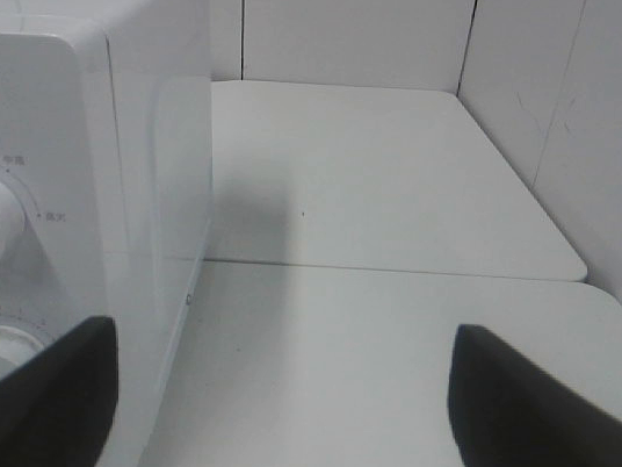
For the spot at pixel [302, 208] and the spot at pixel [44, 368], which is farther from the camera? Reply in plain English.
Comparing how far the spot at pixel [302, 208] and the spot at pixel [44, 368] are from the camera, the farther is the spot at pixel [302, 208].

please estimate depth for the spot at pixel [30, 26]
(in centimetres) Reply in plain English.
The photo places the spot at pixel [30, 26] at a depth of 19.4 centimetres.

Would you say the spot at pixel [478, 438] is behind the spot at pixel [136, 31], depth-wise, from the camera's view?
No.

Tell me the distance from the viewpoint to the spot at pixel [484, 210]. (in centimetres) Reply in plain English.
The range from the camera to the spot at pixel [484, 210] is 64.8 centimetres.

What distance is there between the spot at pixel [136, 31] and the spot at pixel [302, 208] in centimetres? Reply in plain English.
Between the spot at pixel [136, 31] and the spot at pixel [302, 208], the distance is 38.3 centimetres.

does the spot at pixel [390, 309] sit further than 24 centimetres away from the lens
Yes.

